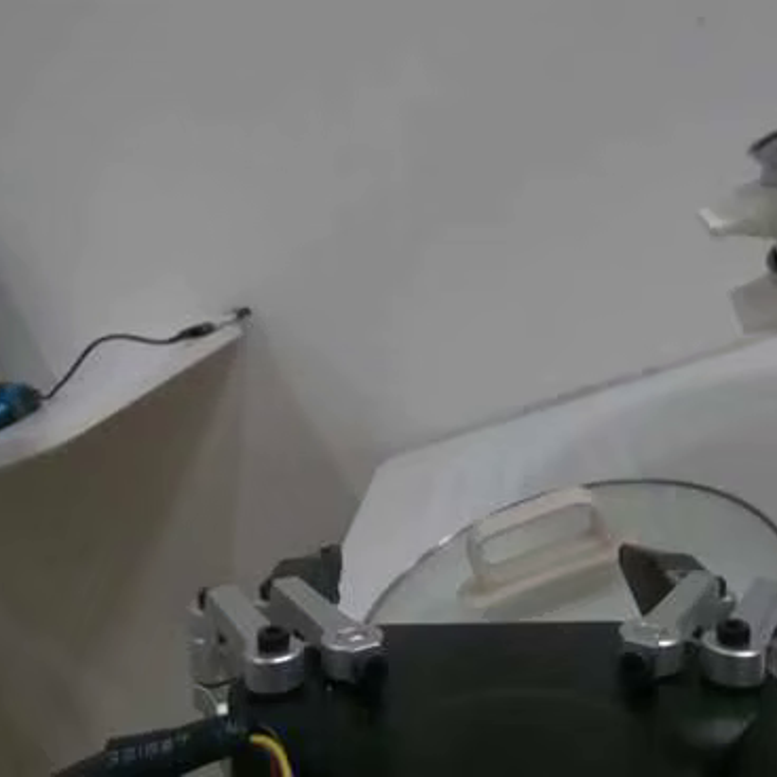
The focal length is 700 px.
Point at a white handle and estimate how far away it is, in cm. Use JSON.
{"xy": [577, 552], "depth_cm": 43.2}
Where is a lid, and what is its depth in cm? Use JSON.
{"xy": [526, 566], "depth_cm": 43.5}
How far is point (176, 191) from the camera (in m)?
0.75
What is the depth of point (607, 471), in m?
0.58
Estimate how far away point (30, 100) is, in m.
0.74
